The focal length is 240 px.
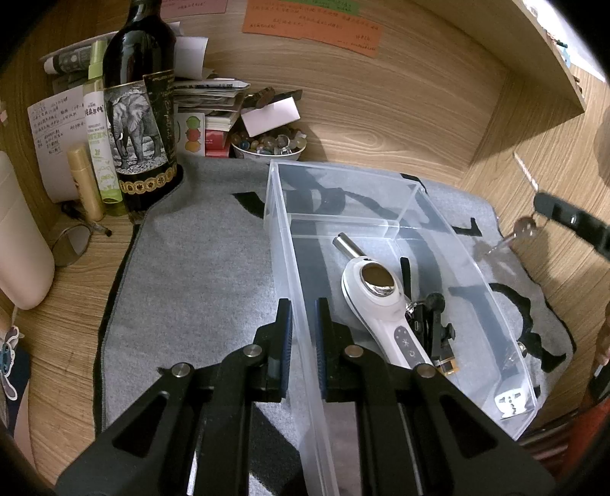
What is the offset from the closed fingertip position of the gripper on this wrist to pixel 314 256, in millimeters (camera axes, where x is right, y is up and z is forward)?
(10, 25, 96)

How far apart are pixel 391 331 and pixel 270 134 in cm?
27.5

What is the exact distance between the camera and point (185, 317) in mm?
157

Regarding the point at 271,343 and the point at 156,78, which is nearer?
the point at 271,343

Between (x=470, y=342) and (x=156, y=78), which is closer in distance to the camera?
(x=156, y=78)

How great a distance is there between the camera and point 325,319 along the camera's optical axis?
3.89 inches

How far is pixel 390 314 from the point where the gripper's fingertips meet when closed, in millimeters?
72

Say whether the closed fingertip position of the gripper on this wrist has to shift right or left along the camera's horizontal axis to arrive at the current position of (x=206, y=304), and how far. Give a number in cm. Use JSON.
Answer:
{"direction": "left", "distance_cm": 7.7}

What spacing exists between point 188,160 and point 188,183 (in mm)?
38

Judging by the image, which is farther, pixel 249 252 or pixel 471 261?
pixel 249 252

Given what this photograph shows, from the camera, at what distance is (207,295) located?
6.86 inches

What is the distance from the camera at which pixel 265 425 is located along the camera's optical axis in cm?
11.7

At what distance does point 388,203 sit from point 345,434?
8.68 inches

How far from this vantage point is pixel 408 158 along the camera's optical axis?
1.382 feet

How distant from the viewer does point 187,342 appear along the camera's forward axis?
0.144 m

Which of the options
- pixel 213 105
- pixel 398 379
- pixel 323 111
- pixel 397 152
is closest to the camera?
pixel 398 379

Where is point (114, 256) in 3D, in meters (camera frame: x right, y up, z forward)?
(-0.198, -0.011, 0.183)

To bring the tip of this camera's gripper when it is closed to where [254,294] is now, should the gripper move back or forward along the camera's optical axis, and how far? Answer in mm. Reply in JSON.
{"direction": "forward", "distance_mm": 54}

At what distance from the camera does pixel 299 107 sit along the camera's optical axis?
1.076 feet

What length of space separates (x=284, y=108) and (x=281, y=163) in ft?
0.437

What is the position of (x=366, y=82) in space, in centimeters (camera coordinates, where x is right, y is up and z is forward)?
(10.0, 26.8, 30.5)

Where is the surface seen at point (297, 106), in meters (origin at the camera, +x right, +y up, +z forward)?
(-0.012, 0.224, 0.327)

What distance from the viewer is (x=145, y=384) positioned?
0.113 metres

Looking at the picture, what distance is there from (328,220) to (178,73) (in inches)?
9.54

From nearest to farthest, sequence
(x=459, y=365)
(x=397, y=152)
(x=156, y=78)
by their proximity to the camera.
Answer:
(x=156, y=78)
(x=459, y=365)
(x=397, y=152)

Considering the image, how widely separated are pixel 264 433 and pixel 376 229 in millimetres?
228

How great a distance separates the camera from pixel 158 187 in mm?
191
